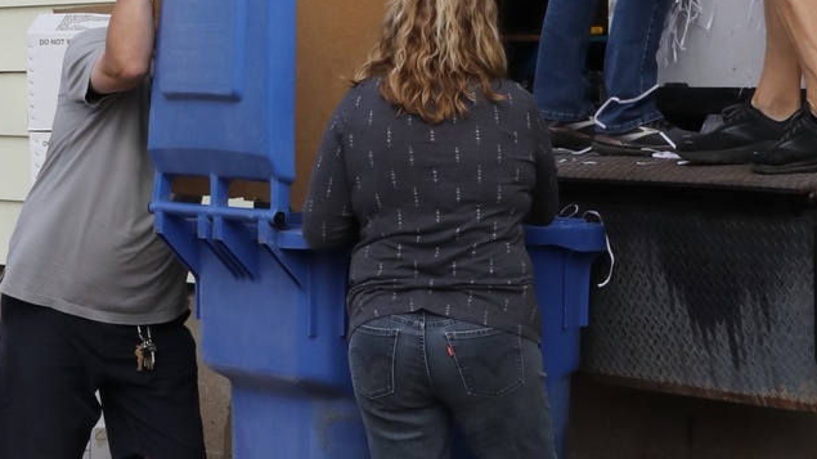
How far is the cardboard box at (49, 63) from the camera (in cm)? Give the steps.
Opposite edges: (93, 11), (29, 132)
Physical size ≈ 43.1 cm
Size in pixels = √((93 - 29)² + (132 - 11)²) = 137 px
Focal length ≈ 2250 px
Distance from the camera = focal length · physical size / size in pixels = 2250 · 43.1 / 137 = 707.8 cm
